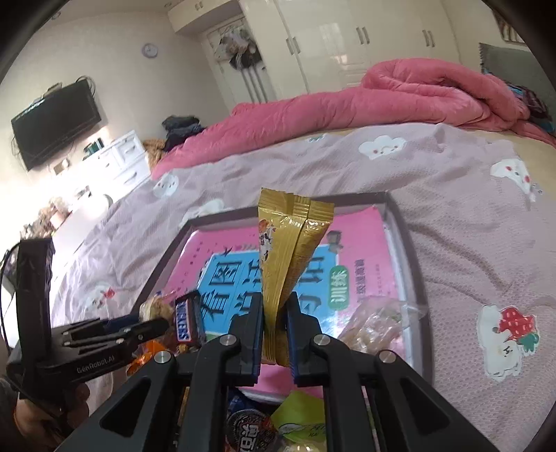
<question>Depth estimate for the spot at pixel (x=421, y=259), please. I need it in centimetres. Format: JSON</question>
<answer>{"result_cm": 18.1}</answer>
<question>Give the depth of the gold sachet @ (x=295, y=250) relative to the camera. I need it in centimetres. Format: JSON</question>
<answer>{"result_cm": 9.4}</answer>
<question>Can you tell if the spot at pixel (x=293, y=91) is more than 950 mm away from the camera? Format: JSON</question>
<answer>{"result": true}</answer>
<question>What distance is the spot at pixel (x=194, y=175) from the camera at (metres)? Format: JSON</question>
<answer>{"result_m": 0.508}</answer>
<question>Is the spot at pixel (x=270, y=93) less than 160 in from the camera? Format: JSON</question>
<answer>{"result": true}</answer>
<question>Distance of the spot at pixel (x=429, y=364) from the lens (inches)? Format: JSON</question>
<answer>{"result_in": 3.7}</answer>
